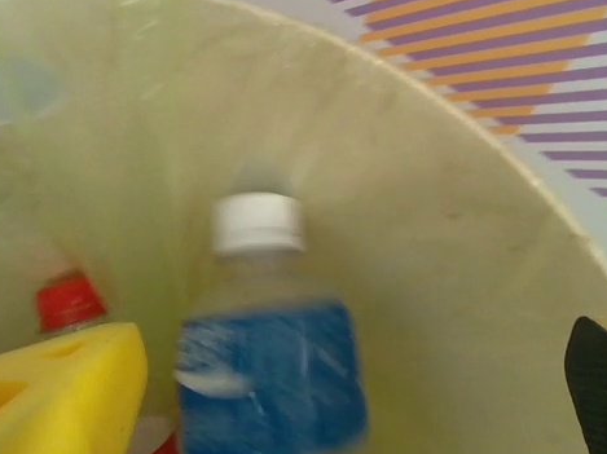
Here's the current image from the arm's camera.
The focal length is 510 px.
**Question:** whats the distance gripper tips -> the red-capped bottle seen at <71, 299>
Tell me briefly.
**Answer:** 18.6 cm, roughly.

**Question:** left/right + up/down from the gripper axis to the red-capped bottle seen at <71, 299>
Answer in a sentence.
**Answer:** It's 12.6 cm to the left and 8.5 cm down in the gripper's frame.

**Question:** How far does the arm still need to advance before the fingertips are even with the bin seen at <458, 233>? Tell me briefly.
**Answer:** 6.3 cm forward.

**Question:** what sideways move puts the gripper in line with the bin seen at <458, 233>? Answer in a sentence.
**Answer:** It comes to 3.2 cm to the right.

